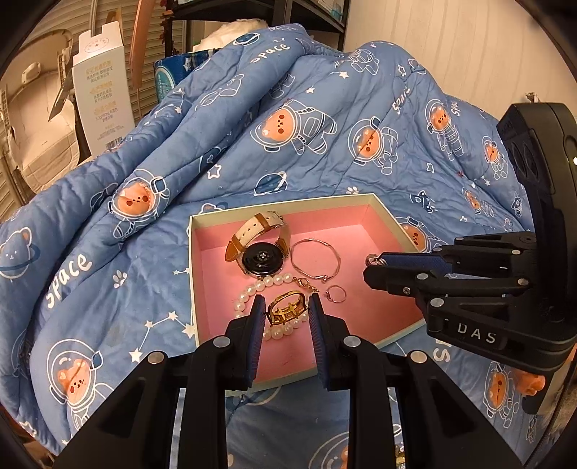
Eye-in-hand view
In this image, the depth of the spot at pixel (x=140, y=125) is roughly 0.24 meters.
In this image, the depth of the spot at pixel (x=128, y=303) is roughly 0.16 meters.
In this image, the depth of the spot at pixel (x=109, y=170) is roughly 0.18 meters.
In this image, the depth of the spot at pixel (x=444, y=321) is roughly 0.08 meters.
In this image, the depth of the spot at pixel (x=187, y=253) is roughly 0.21 meters.
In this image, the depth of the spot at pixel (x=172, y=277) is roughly 0.18 meters.
